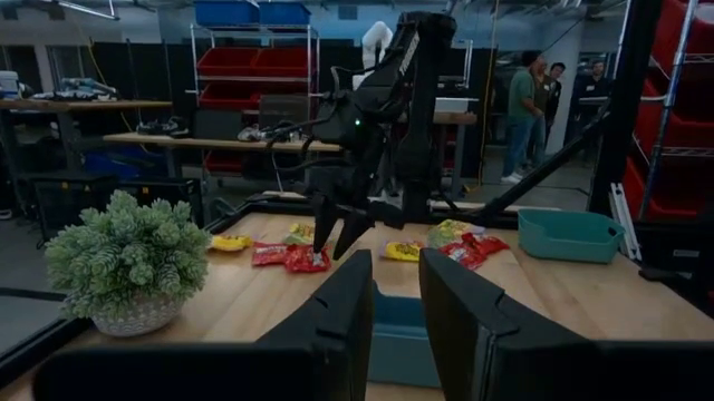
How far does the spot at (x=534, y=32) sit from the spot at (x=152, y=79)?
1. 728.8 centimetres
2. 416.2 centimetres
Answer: 2
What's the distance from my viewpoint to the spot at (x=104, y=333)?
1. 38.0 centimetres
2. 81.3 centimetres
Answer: 1
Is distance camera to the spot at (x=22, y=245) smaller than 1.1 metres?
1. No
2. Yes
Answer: 1
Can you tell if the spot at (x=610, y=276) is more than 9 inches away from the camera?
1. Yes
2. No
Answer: 1
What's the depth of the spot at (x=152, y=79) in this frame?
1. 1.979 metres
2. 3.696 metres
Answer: 2
